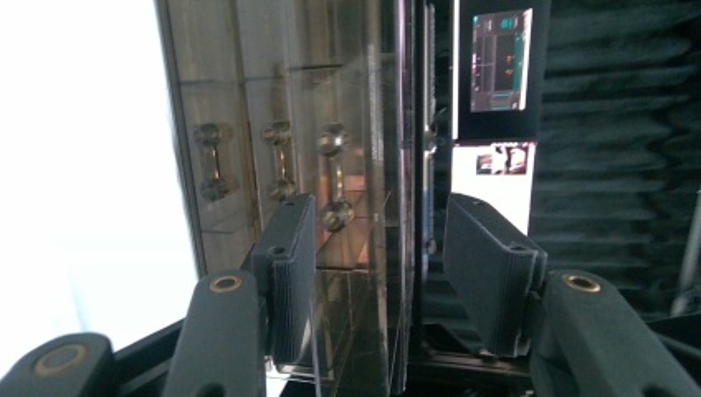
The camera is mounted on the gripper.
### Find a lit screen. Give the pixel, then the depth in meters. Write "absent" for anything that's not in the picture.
<500, 62>, 1.65 m

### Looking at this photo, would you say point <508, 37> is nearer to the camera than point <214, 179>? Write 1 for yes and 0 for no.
0

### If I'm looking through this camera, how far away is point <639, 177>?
about 2.01 m

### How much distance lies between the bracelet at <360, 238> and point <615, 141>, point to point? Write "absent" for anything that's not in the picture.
absent

